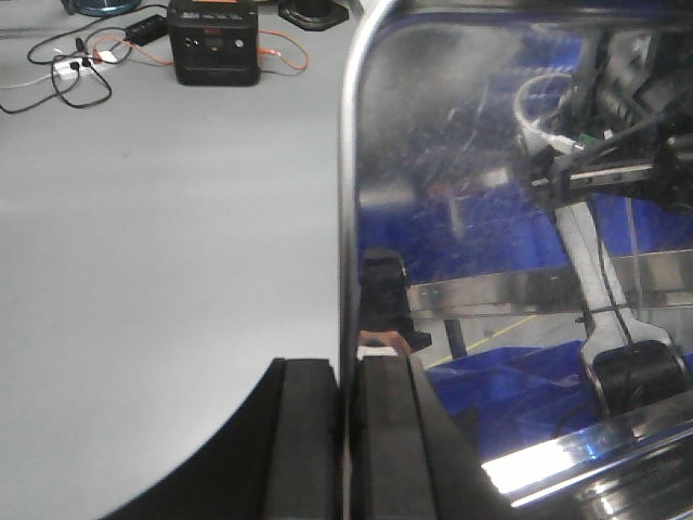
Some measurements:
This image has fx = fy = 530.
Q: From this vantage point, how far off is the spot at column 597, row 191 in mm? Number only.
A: 206
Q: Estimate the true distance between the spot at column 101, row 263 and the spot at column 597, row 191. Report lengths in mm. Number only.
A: 1441
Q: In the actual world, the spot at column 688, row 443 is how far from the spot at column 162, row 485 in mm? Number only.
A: 260
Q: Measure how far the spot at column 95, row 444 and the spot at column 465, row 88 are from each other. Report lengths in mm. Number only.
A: 1260
